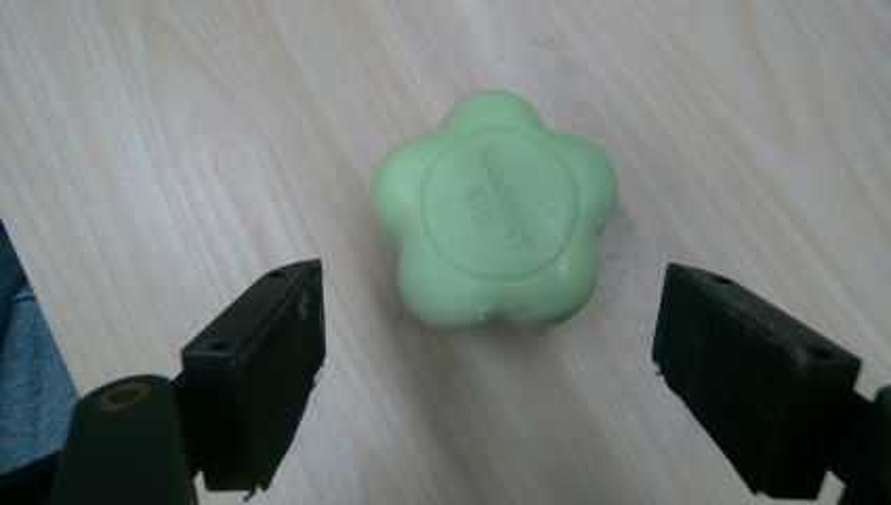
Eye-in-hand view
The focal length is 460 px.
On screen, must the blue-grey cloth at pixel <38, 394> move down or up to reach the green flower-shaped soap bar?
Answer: Up.
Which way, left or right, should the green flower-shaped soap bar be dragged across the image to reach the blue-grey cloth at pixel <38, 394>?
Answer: Left.
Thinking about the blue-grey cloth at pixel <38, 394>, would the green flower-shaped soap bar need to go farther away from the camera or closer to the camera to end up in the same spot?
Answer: Farther.
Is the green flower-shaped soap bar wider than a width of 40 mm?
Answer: Yes.
